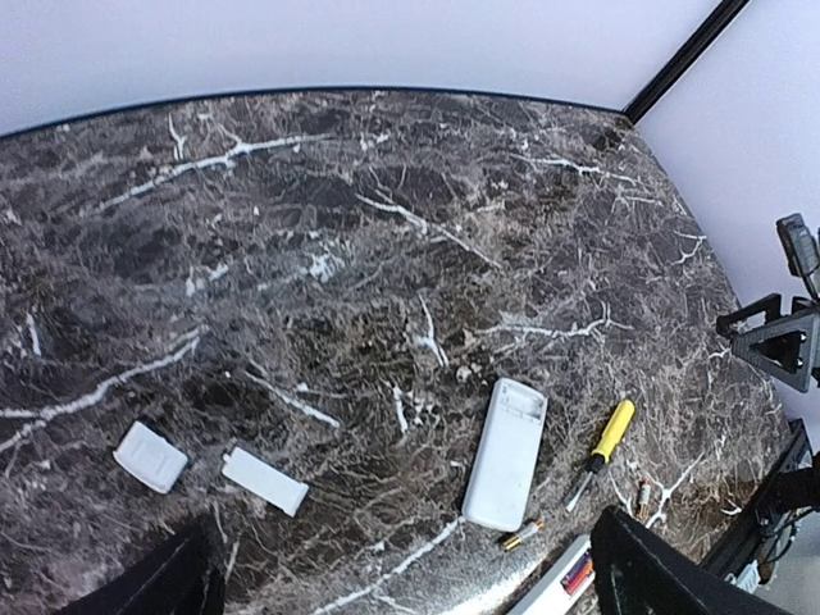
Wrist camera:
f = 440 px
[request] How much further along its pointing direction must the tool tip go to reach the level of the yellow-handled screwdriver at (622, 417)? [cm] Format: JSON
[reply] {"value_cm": 27.0}
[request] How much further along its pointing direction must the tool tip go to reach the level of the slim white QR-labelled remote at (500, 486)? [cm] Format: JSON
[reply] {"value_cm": 18.8}
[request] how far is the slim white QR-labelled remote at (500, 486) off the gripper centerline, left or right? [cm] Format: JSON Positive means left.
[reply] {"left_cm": -8.0}
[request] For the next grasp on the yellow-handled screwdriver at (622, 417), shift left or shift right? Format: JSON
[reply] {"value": "right"}
